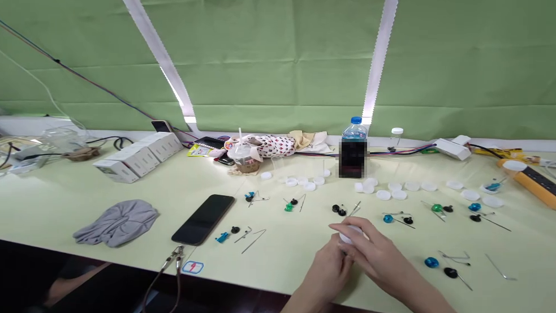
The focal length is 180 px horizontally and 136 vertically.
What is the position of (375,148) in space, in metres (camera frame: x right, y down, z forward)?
(0.385, -0.041, 0.662)

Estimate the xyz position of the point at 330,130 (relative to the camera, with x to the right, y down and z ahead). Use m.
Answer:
(0.209, -0.137, 0.681)

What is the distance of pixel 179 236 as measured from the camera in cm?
46.9

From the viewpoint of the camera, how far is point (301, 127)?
0.701m

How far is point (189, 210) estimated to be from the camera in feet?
1.780

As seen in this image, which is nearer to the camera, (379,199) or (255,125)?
(379,199)

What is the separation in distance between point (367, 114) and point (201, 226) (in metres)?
0.673

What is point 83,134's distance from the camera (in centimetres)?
112.6

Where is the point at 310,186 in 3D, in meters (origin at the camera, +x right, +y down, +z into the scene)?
(0.101, 0.120, 0.543)

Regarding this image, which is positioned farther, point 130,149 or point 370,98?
point 130,149

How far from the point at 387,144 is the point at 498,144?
428 millimetres

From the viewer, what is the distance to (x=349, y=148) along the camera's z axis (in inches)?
20.02

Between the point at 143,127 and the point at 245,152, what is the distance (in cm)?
80.2

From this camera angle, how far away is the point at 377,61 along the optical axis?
1.624ft

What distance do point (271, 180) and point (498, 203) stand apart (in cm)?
61.6

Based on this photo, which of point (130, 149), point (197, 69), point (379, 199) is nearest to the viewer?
point (379, 199)

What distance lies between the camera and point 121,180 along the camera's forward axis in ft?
2.377

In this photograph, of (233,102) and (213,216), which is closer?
(213,216)

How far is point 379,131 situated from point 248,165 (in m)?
0.497

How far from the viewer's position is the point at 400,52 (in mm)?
421

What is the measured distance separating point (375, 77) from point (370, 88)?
4.5cm

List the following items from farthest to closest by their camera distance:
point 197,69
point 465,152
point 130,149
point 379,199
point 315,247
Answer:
point 130,149
point 197,69
point 465,152
point 379,199
point 315,247

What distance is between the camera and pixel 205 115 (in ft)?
2.619
